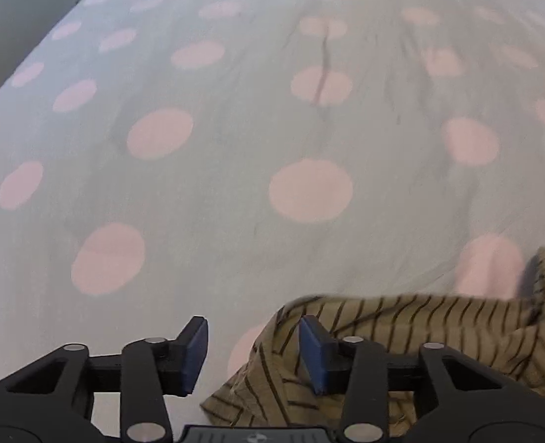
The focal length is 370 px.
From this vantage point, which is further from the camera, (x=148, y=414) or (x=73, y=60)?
(x=73, y=60)

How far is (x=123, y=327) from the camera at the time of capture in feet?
0.85

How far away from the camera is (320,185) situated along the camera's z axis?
315 mm

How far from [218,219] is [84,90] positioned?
0.31 m

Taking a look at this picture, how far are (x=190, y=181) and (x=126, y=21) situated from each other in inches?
16.90

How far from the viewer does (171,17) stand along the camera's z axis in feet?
1.75

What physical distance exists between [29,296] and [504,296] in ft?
1.34

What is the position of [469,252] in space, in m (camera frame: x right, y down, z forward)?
(0.162, 0.024, 0.274)

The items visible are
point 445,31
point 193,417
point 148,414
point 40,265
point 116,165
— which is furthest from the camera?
point 445,31

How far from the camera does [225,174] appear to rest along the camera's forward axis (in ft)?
1.08

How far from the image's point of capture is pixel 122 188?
1.099ft

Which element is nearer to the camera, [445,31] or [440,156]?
[440,156]

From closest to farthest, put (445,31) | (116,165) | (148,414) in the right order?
(148,414)
(116,165)
(445,31)

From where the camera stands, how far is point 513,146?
341 mm

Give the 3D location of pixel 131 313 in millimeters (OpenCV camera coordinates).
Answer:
(-109, 70, 266)

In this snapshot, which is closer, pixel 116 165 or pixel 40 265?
pixel 40 265

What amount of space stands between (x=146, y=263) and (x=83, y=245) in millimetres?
71

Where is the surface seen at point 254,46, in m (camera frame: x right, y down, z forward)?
(-0.022, -0.232, 0.453)

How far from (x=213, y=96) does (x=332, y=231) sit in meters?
0.21

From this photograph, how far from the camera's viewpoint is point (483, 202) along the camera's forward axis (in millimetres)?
301

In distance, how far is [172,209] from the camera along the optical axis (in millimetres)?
314

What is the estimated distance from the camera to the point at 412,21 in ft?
1.62

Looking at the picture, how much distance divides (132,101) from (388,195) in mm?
310
